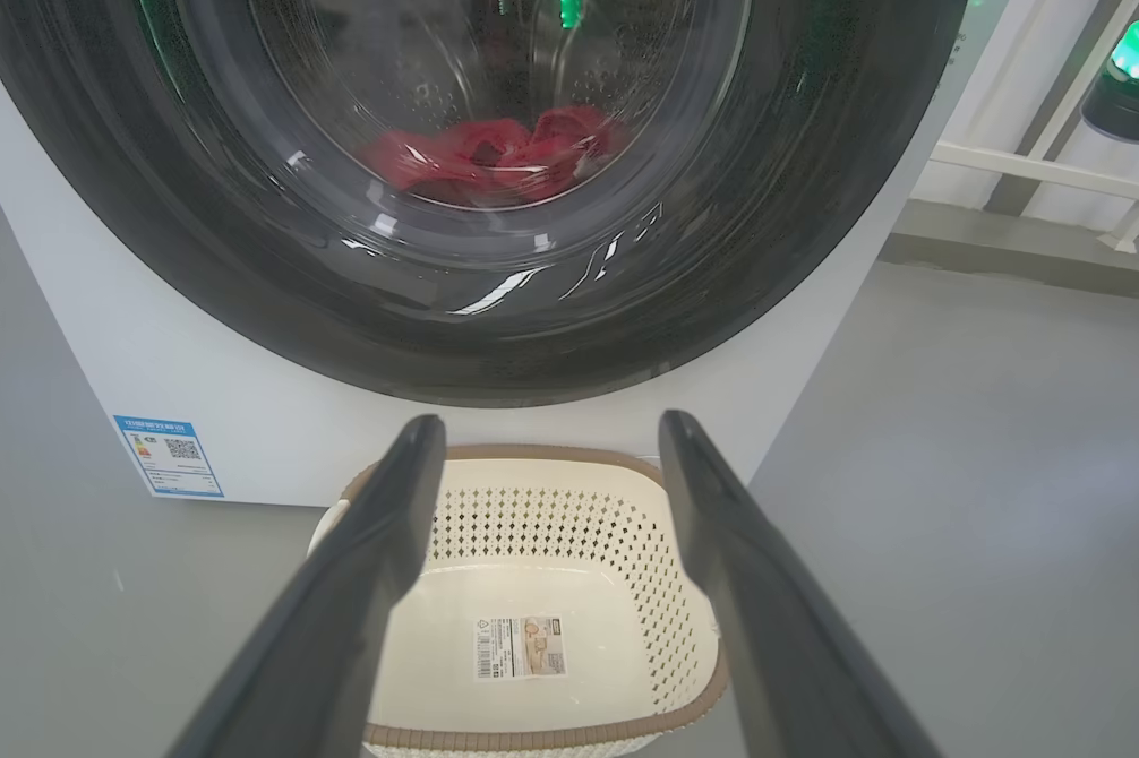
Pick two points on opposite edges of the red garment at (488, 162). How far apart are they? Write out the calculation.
True span ~ 17.8 cm
Edges: (383, 177), (621, 144)
Span in pixels = sqrt((621 - 383)**2 + (177 - 144)**2) = 240 px
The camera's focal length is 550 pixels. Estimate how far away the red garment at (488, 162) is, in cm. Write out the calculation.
Depth = focal length * true span / span in pixels = 550 * 17.8 / 240 = 40.8 cm
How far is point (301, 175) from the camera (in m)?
0.353
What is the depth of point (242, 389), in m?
0.450
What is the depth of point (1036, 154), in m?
1.239
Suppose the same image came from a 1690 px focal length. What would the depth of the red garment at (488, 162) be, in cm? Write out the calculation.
Depth = focal length * true span / span in pixels = 1690 * 17.8 / 240 = 125.3 cm
